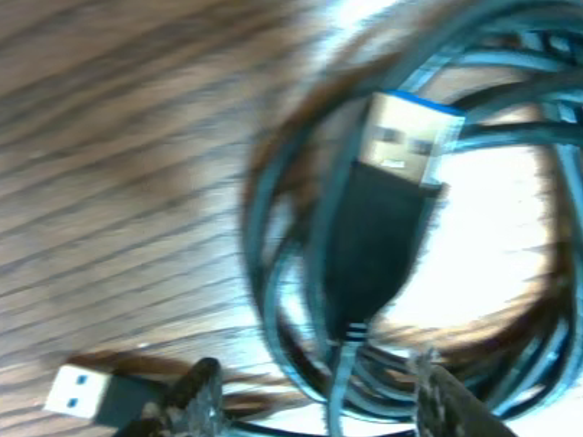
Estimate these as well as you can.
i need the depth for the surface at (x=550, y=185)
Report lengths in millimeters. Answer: 121
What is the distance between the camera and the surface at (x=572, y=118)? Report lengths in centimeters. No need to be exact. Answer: 11
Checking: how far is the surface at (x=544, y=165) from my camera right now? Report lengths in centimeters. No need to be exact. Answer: 12
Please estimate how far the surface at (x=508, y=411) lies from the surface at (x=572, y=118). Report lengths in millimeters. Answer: 98
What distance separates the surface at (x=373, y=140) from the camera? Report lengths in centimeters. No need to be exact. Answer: 10
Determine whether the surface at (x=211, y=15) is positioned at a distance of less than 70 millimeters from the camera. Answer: No.
